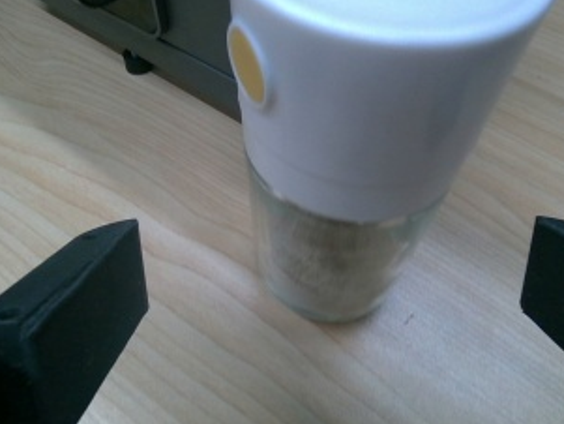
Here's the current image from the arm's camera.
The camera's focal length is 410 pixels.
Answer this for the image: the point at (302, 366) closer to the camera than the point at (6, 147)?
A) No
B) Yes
B
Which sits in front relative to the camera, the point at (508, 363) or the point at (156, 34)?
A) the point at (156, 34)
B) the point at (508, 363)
B
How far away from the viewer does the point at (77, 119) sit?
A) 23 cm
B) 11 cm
A
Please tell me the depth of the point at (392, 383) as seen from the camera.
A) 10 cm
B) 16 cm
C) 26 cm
B
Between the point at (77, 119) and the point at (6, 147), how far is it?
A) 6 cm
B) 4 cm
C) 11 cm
B
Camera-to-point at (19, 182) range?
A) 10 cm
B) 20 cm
B
